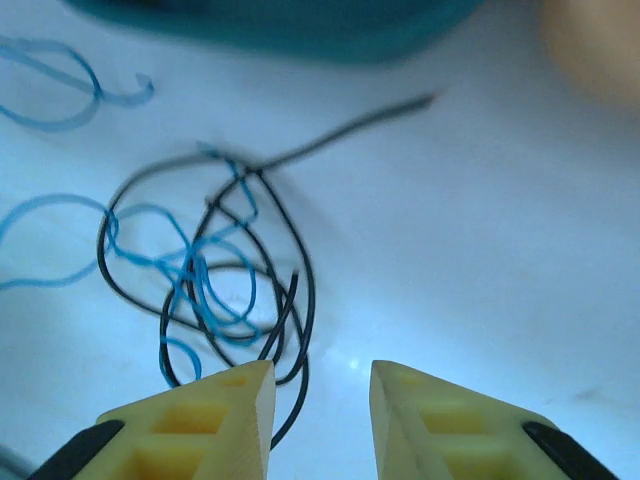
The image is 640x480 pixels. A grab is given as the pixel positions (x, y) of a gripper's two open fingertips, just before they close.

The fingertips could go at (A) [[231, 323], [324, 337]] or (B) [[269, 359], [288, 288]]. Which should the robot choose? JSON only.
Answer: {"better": "A", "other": "slips"}

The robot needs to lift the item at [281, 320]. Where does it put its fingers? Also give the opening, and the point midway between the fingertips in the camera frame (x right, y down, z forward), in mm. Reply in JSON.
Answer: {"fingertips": [[242, 308], [315, 341]], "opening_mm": 41, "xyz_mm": [-20, 43, 198]}

